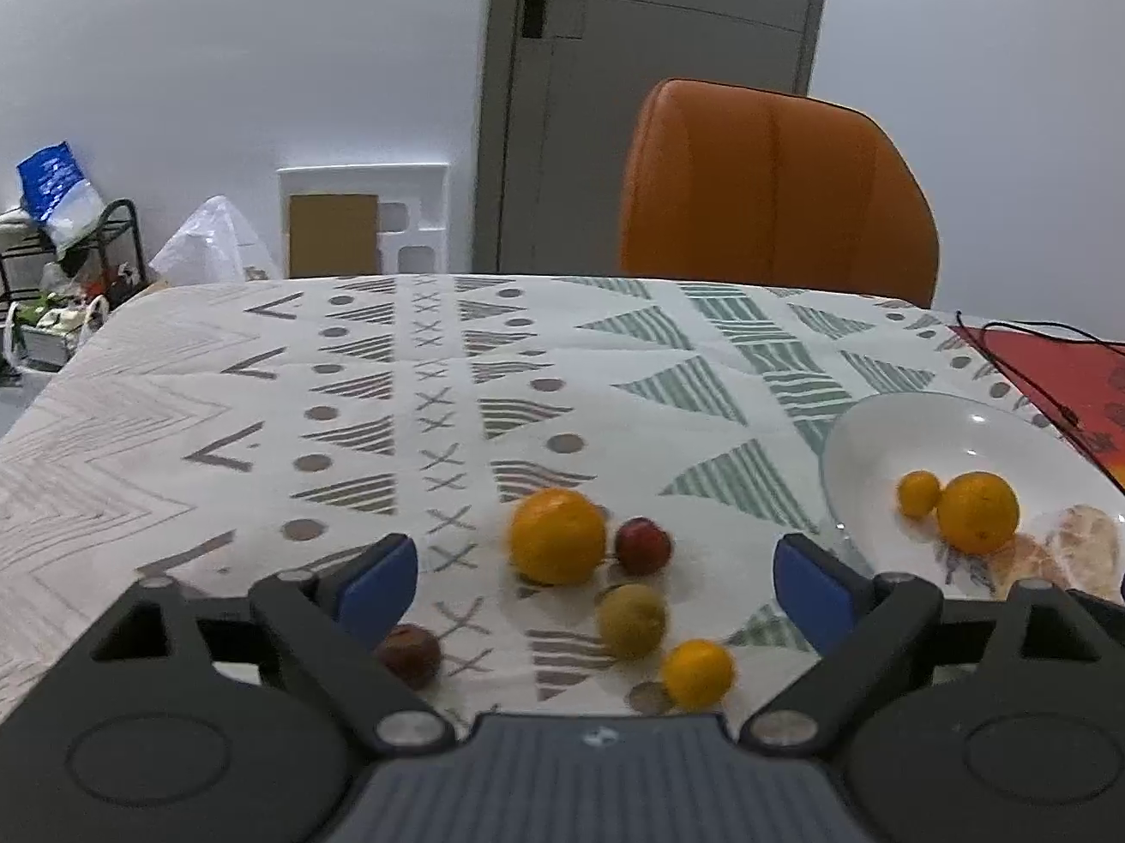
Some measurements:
<question>How wide does the hand have to open to take the small red fruit at (x=640, y=544)?
A: 2.4 cm B: 1.2 cm C: 4.6 cm D: 0.6 cm</question>
<answer>A: 2.4 cm</answer>
<question>What would you say the width of the tiny orange fruit at (x=555, y=524) is?
A: 3.8 cm B: 7.2 cm</question>
<answer>A: 3.8 cm</answer>
<question>So how far away from us is the white plate at (x=884, y=435) in this picture?
A: 65.8 cm B: 15.8 cm C: 32.3 cm</question>
<answer>C: 32.3 cm</answer>
<question>Work out which of the dark red fruit at (x=407, y=652) and the tiny orange fruit at (x=555, y=524) is closer to the camera.
A: the dark red fruit B: the tiny orange fruit</question>
<answer>A: the dark red fruit</answer>
